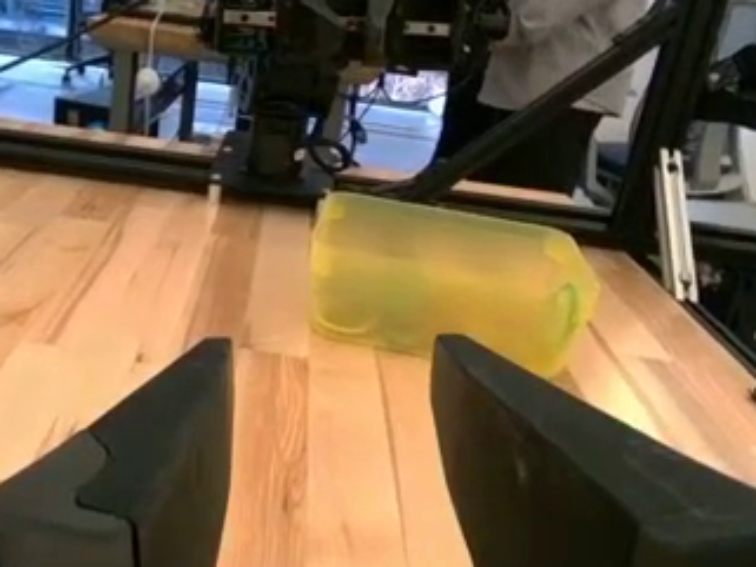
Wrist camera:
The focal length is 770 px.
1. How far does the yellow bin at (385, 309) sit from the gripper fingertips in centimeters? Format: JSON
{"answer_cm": 39.9}
